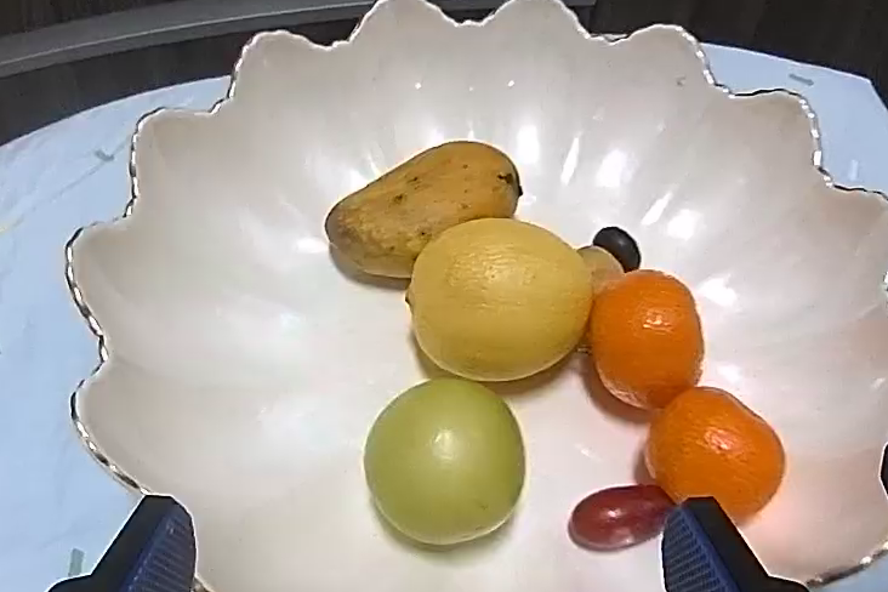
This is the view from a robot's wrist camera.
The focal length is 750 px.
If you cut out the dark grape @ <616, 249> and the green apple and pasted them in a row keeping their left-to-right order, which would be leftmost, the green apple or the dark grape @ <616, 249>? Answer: the green apple
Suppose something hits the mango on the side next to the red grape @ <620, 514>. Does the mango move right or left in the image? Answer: left
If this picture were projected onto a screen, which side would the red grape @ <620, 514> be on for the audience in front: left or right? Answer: right
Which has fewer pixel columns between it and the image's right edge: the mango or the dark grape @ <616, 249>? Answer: the dark grape
